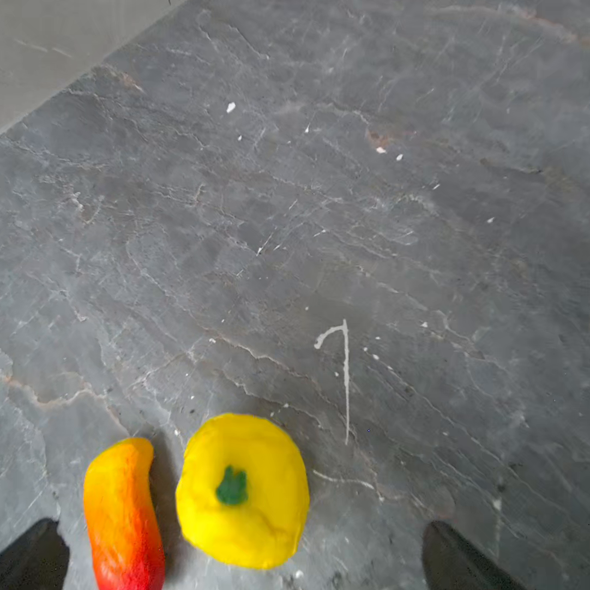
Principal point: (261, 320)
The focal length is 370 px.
**Question:** Relative to the camera, what is the 3D location of the citrus? Give three values in inches along the axes x right, y down, z forward.
**Answer:** (0.0, 2.6, 6.2)

**Question:** quick one: x, y, z of the mango from the camera in inches? axes x right, y down, z forward.
**Answer:** (-2.5, 3.8, 7.4)

